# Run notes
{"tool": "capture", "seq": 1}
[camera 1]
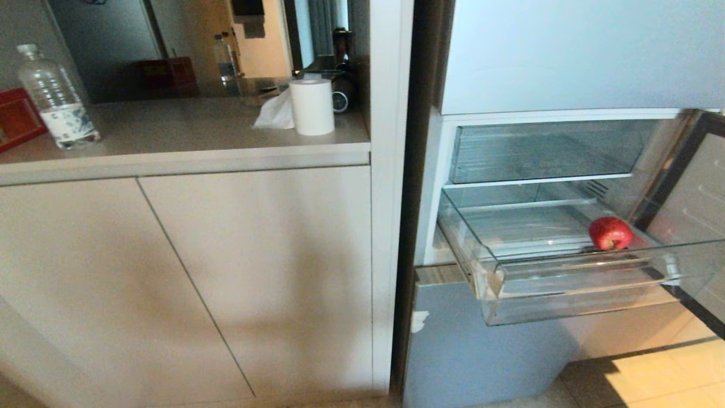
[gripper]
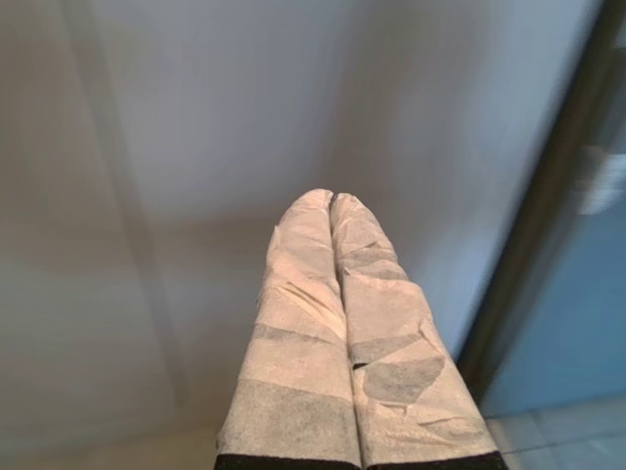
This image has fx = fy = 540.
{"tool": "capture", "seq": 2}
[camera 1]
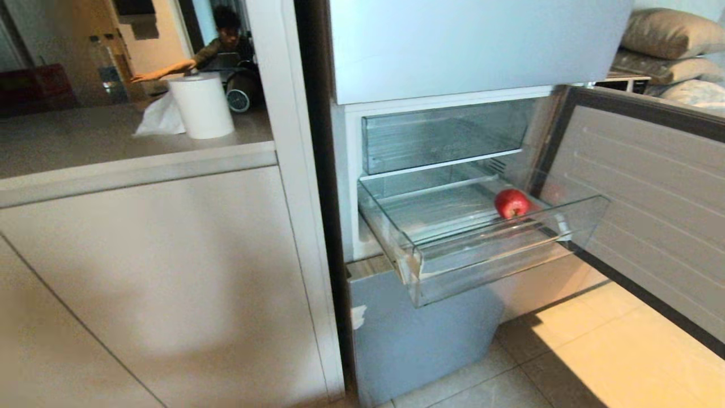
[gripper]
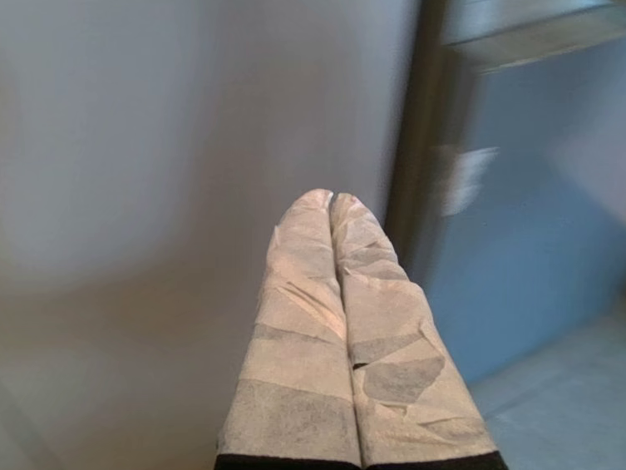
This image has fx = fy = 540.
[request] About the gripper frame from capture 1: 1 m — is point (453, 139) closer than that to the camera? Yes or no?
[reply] Yes.
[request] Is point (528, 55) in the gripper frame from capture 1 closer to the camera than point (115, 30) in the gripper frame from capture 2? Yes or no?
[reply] No.
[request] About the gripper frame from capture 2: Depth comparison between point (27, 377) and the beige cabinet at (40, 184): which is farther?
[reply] Point (27, 377).
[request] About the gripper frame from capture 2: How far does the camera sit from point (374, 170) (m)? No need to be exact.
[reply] ~0.69 m.
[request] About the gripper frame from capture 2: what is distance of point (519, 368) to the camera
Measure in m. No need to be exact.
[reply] ~1.21 m.
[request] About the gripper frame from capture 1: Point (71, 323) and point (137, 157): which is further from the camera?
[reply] Point (71, 323).
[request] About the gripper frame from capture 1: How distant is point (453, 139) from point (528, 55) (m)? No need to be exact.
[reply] ~0.12 m.
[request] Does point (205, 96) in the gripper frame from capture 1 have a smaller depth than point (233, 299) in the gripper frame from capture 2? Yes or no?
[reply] Yes.
